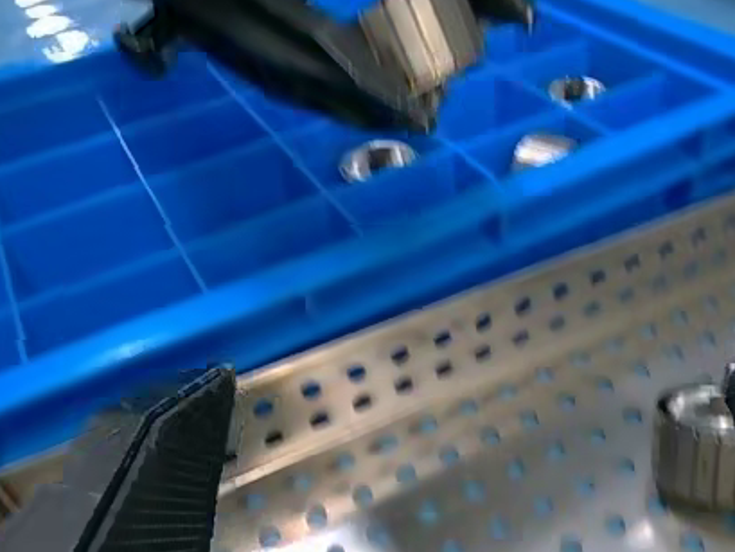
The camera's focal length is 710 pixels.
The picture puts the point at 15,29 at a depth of 57.9cm.
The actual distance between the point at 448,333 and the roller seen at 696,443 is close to 7.9cm.
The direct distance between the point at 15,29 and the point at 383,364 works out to 51.0cm.
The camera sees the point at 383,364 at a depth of 21.7cm.
